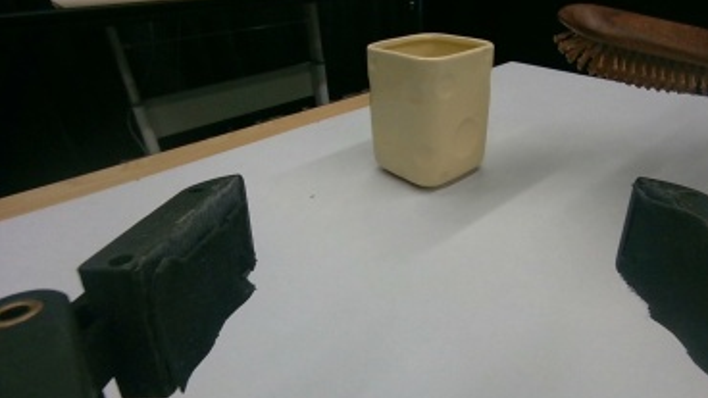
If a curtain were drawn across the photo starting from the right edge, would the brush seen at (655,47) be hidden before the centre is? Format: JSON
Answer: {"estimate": "yes"}
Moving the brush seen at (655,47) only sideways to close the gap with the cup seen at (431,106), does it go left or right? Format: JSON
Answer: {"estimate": "left"}
